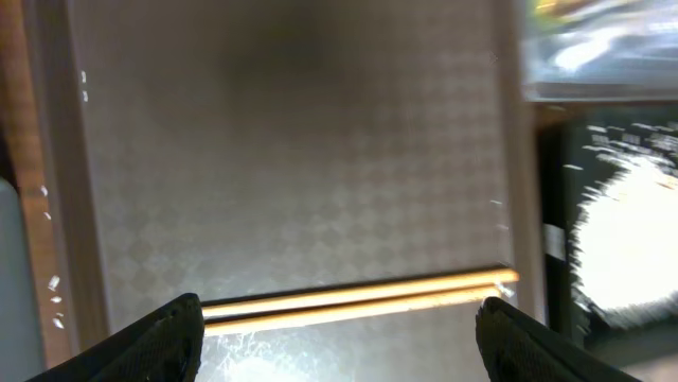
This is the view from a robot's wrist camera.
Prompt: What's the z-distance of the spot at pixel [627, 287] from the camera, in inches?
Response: That's 11.3 inches.

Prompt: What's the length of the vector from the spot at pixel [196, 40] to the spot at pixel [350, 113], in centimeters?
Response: Roughly 10.3 centimeters.

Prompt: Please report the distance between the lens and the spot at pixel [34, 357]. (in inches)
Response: The spot at pixel [34, 357] sits about 7.3 inches away.

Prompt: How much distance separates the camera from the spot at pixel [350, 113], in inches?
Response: The depth is 9.0 inches.

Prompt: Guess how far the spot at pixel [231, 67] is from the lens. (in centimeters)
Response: About 21.1 centimeters from the camera.

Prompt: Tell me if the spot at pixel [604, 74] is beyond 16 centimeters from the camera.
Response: yes

